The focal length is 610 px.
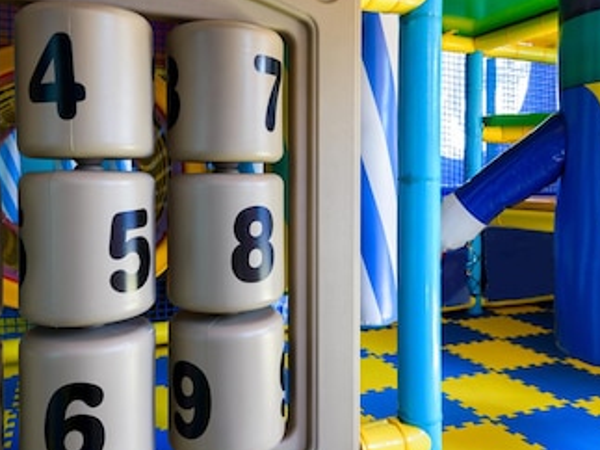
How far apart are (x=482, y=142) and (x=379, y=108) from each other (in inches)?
59.7

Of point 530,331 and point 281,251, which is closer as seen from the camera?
point 281,251

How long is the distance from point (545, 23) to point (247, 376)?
2.13 metres

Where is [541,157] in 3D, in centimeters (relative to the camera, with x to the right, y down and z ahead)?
(49, -14, 123)

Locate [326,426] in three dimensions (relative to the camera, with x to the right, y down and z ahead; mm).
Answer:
(41, 309, 948)

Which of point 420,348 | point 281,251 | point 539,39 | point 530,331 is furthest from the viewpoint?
point 539,39

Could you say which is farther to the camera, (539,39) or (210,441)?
(539,39)

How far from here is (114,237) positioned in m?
0.74

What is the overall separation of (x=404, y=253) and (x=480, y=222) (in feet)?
1.12

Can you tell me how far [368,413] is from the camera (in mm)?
1581

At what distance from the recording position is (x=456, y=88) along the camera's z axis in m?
3.32

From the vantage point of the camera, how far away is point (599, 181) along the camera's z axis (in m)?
1.15

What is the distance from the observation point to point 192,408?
85 cm

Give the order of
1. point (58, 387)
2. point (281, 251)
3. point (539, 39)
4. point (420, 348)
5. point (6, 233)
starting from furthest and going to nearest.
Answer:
point (539, 39) > point (6, 233) > point (420, 348) > point (281, 251) > point (58, 387)

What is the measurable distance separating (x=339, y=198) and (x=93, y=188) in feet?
1.18

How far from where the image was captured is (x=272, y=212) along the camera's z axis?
2.78 feet

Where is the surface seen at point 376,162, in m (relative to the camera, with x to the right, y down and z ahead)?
(0.18, -0.14, 1.40)

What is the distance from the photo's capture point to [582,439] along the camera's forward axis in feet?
4.60

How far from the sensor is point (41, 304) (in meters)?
0.73

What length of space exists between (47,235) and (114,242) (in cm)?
7

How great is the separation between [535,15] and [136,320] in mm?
2201

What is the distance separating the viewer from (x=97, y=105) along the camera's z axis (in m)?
0.72
